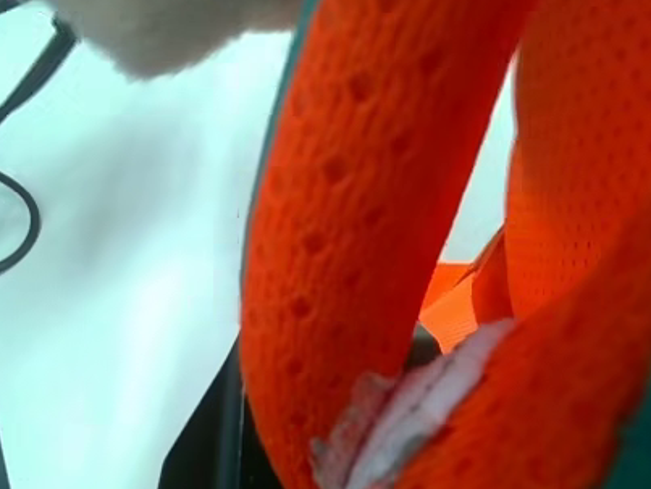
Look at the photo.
Input: how much deeper in the frame is point (83, 347) than point (496, 426)
No need to be exact. Say it as you would aloud.
Output: nine inches
Input: Could you tell me how far apart point (113, 391) and point (399, 312) really are? No need to be exact. Say it as you would aloud.
Output: nine inches
Input: If I'm looking through this camera, how far away is point (113, 391)? No need to be exact. Say it as you would aloud.
Output: eleven inches
Input: Pick the farther one: point (5, 409) or point (41, 192).
Output: point (41, 192)
Input: Can you tell if point (399, 312) is closer to the camera than point (104, 484)? Write 1 for yes and 0 for no.
Output: 1
